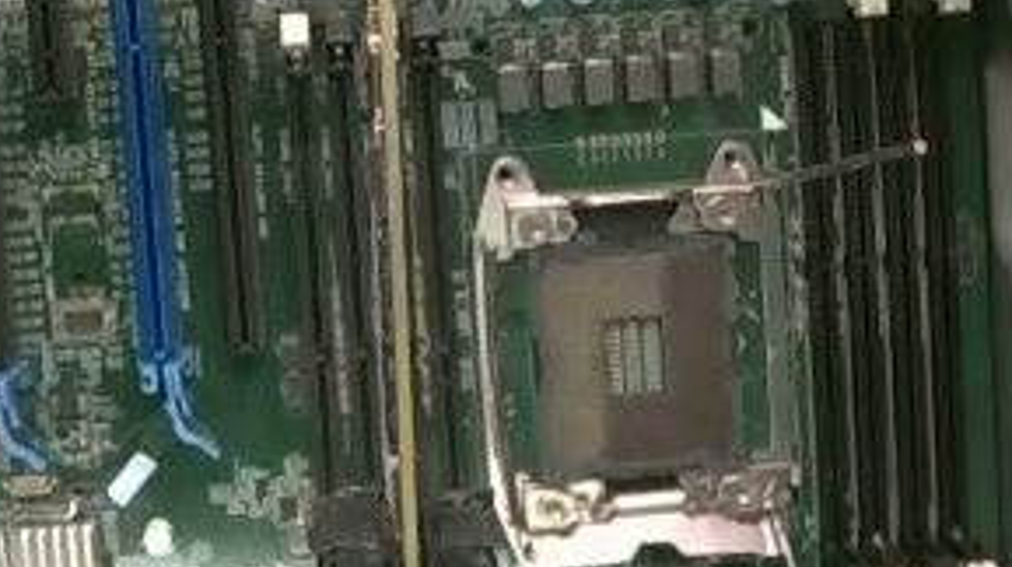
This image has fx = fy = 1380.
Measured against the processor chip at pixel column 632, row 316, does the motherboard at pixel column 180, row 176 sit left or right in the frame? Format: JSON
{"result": "left"}
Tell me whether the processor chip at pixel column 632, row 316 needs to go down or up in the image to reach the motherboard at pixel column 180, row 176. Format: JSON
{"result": "up"}
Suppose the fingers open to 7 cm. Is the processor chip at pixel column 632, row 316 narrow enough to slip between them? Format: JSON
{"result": true}
